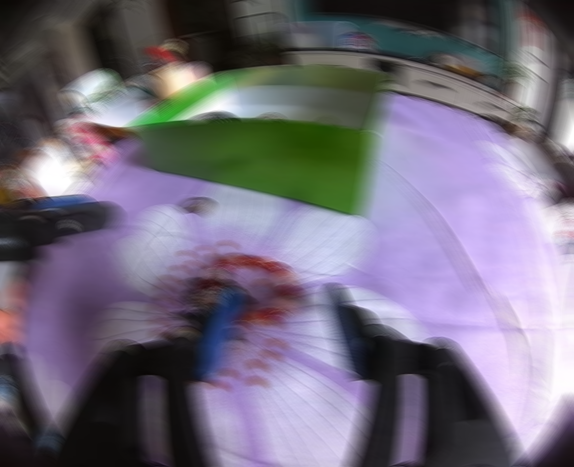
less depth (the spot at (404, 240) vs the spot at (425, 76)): the spot at (404, 240)
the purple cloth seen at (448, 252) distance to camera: 13.7 centimetres
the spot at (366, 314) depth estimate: 9.0 centimetres
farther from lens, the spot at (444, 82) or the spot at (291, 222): the spot at (444, 82)
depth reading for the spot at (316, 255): 15.3 centimetres
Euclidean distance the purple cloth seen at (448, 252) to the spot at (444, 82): 183.9 centimetres
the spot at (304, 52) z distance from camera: 125.6 centimetres
